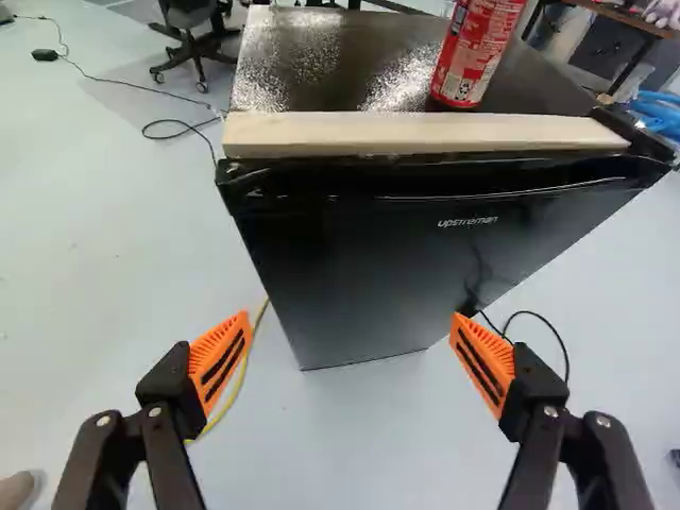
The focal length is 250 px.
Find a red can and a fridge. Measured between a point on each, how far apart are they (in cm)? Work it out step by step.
Red can: pixel (475, 51), depth ≈ 22.8 cm
Fridge: pixel (361, 256), depth ≈ 31.7 cm
Offset in the image plane ≈ 21.0 cm
Depth offset = 31.7 - 22.8 = 8.9 cm
Straight-line distance = sqrt(offset in the image plane^2 + depth offset^2) = sqrt(21.0^2 + 8.9^2) = 22.8 cm
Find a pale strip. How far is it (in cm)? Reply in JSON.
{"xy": [425, 132], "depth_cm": 24.9}
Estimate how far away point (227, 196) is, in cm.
21.7
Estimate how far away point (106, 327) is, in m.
0.841
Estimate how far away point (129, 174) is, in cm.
122.8
